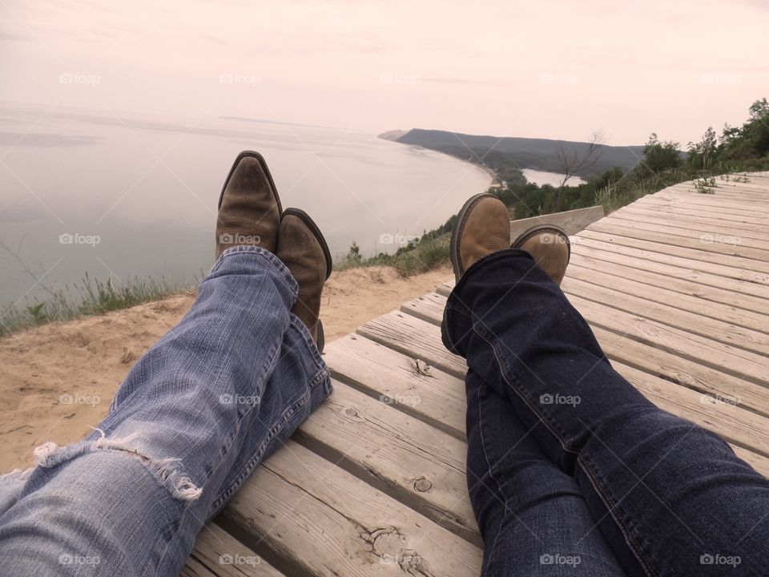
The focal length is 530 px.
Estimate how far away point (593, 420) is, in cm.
59.9
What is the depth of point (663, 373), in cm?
91.8
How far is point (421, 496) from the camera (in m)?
0.68
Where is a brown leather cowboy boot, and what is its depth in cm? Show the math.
Location: (305, 266)
Endpoints: (295, 208), (321, 351)
Size in the image = sqrt((321 - 295)**2 + (351 - 208)**2) = 145 px
True size ~ 25.0 cm
Distance from the camera = focal length * true size / size in the image = 530 * 25.0 / 145 = 91.4 cm
